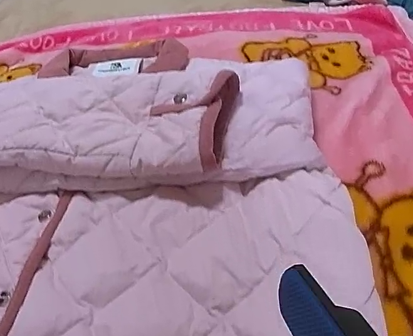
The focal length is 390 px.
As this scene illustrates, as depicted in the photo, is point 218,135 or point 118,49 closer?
point 218,135

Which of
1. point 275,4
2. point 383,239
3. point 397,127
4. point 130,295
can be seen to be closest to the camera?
point 130,295

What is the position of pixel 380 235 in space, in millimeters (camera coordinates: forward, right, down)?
(308, 154, 58)

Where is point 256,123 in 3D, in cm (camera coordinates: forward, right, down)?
(37.8, 5.0, -4.3)

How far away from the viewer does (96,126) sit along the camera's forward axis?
0.37 m

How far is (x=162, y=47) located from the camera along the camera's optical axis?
0.57 metres

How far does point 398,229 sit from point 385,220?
1.7 centimetres

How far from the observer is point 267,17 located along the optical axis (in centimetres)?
73.9

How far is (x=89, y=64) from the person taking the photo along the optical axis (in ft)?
1.99

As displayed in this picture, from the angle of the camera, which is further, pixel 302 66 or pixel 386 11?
pixel 386 11

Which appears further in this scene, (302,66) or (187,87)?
(302,66)

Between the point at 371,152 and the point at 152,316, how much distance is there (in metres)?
0.28

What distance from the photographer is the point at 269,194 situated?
325 mm

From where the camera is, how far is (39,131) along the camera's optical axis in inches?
14.31

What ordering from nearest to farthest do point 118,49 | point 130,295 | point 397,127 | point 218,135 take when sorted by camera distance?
point 130,295, point 218,135, point 397,127, point 118,49

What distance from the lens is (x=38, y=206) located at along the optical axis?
1.143ft

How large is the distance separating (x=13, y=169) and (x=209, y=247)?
219 millimetres

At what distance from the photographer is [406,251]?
286mm

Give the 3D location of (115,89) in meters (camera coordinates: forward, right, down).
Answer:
(0.410, -0.099, -0.087)

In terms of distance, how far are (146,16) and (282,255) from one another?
27.32 inches

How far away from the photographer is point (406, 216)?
0.32m

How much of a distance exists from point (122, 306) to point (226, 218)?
110mm

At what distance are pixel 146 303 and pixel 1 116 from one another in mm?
288
